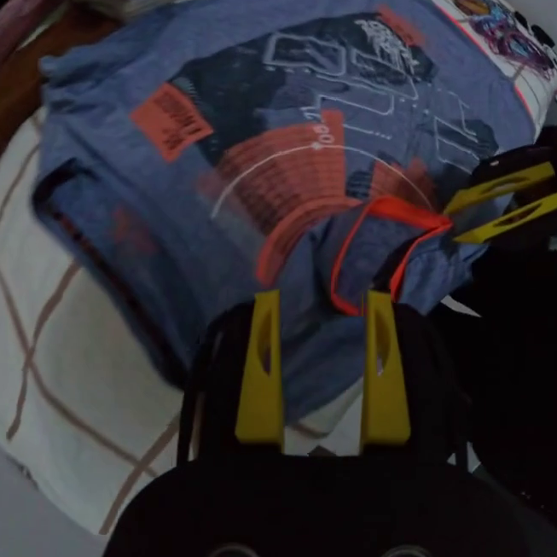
Give me the range from the camera to pixel <102, 316>. -> approx. 21.0 centimetres
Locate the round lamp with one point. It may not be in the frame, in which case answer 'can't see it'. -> can't see it
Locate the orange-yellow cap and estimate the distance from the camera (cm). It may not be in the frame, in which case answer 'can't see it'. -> can't see it
